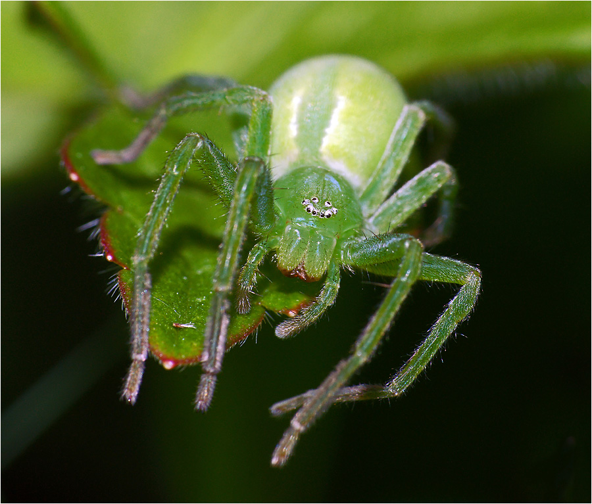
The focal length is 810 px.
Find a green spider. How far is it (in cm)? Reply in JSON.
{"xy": [309, 213], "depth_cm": 3.5}
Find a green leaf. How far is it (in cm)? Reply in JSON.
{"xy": [176, 242], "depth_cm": 3.4}
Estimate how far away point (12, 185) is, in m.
0.043
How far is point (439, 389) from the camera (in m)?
0.040
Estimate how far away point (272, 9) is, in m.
0.041
